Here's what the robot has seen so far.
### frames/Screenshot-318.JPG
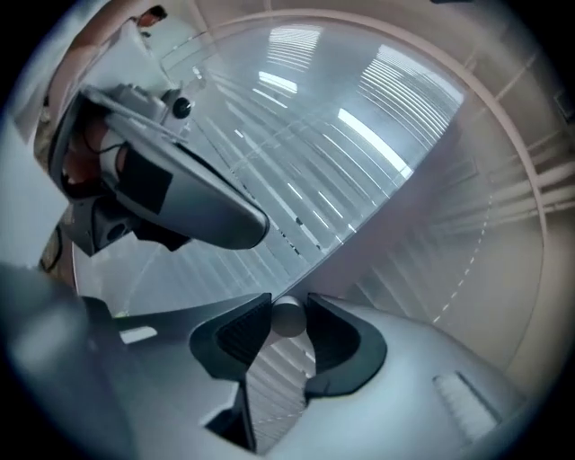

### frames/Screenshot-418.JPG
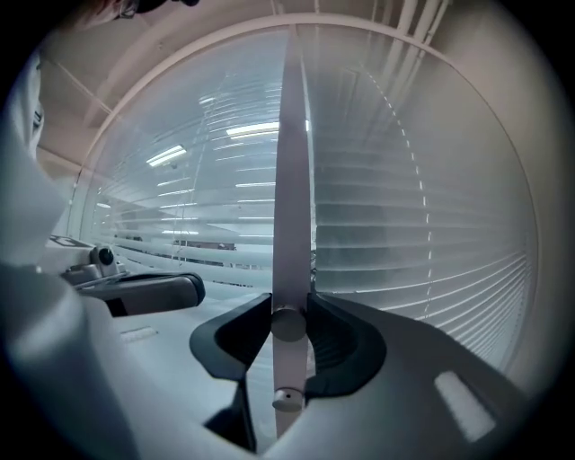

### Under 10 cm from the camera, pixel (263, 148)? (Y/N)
N

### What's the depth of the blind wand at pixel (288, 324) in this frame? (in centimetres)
about 9.7 cm

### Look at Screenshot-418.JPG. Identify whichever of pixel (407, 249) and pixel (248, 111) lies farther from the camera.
pixel (248, 111)

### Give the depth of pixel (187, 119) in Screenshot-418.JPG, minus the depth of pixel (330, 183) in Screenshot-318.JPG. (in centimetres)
7.4 cm

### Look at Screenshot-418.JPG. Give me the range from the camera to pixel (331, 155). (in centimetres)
about 14.9 cm

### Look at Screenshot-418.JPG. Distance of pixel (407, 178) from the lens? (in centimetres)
about 14.1 cm

